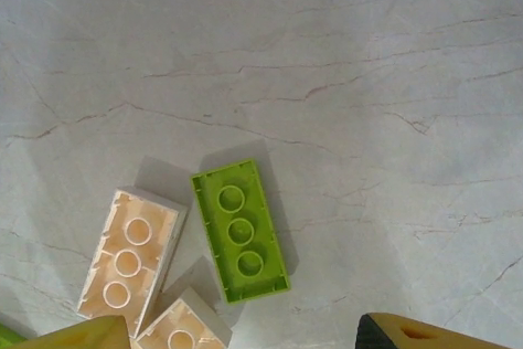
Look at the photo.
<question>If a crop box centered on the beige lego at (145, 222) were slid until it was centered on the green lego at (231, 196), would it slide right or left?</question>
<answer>right</answer>
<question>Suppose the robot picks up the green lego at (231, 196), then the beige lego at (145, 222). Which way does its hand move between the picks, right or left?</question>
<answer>left</answer>
